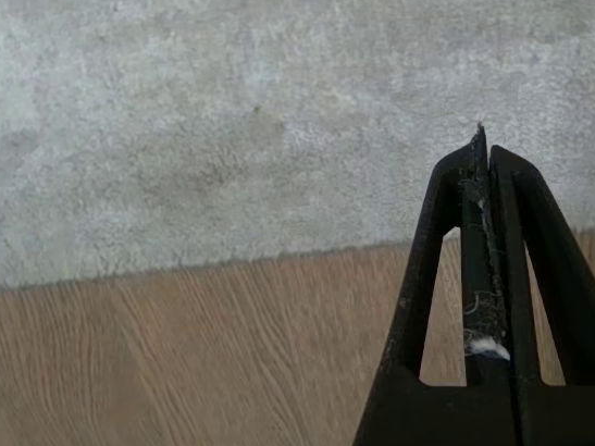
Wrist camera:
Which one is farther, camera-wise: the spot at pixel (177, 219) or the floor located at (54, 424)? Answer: floor located at (54, 424)
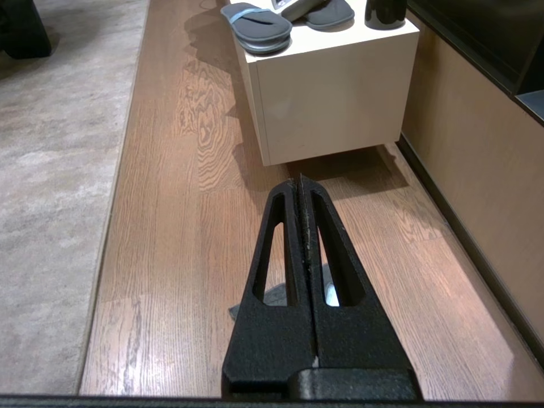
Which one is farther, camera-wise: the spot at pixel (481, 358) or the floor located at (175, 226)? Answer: floor located at (175, 226)
